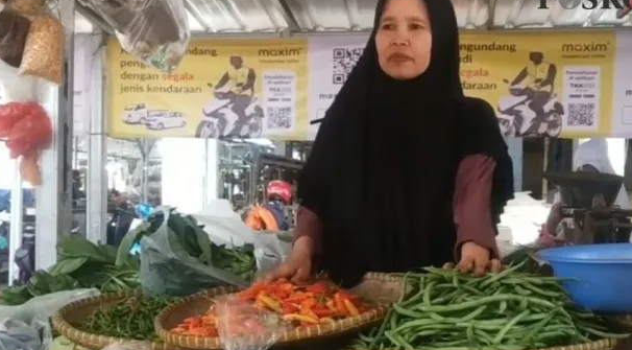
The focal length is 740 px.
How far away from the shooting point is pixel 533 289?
219 cm

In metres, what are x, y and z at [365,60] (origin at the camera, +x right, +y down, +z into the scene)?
(0.20, -0.45, 2.93)

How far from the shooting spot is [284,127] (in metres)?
5.82

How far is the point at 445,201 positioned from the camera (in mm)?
2869

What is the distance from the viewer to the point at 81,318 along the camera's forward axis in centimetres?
271

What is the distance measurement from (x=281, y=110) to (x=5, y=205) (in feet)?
18.5

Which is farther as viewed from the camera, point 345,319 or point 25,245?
point 25,245

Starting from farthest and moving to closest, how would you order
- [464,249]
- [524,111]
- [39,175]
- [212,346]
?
[524,111] > [39,175] > [464,249] > [212,346]

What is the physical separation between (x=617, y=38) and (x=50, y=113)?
13.1 feet

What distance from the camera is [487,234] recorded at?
2.68 meters

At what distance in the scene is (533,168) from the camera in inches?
319

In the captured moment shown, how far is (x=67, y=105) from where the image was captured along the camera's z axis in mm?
4334

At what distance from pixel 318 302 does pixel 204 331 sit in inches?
14.3

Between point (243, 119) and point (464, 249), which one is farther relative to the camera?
point (243, 119)

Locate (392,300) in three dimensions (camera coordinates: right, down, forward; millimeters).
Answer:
(262, 427, 2525)

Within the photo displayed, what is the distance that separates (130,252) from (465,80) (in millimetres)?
3072

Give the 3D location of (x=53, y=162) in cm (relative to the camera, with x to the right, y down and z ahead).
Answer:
(-152, -7, 431)

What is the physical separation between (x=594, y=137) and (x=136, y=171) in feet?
21.6

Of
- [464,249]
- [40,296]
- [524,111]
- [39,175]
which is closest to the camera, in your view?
[464,249]

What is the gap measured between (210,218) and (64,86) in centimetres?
117

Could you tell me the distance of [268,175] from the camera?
7.65 metres

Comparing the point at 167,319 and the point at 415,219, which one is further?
the point at 415,219

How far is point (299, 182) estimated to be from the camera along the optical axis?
3.00 metres
